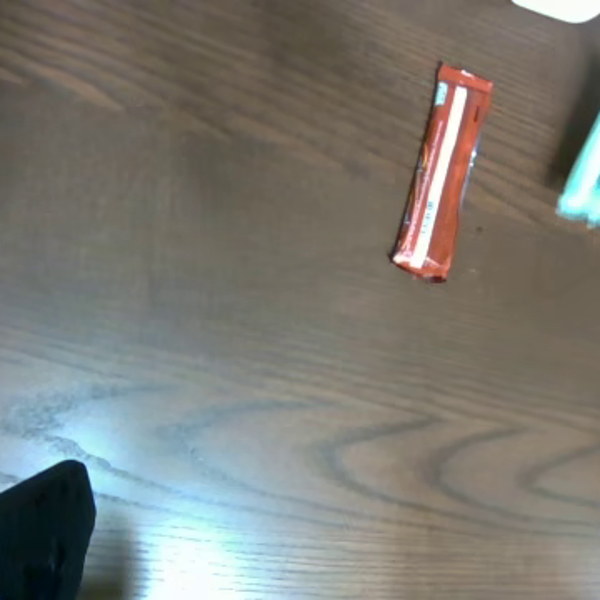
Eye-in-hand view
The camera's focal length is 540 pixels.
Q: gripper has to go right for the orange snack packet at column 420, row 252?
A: Yes
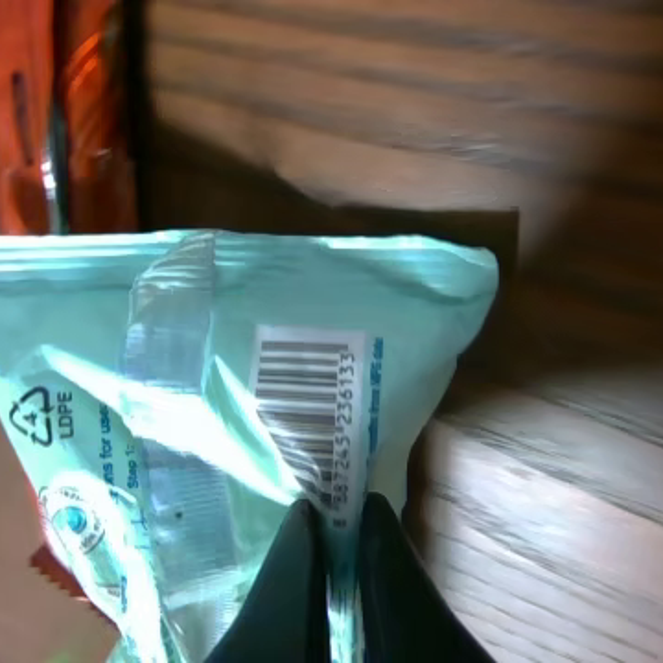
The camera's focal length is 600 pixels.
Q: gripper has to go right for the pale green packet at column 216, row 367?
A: No
